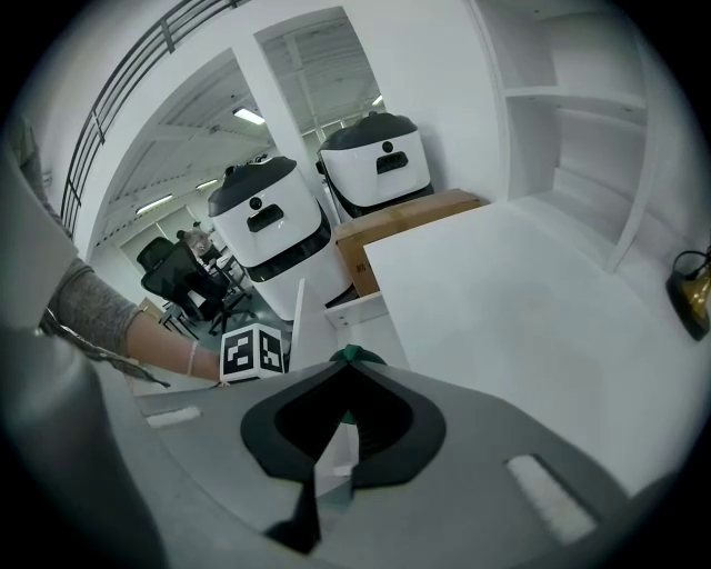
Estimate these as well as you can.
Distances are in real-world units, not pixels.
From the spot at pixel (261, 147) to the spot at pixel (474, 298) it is 565.0 centimeters.
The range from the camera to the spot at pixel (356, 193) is 78.1 centimeters.
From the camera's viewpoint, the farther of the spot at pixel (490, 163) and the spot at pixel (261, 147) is the spot at pixel (261, 147).
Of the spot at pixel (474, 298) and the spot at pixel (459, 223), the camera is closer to the spot at pixel (474, 298).
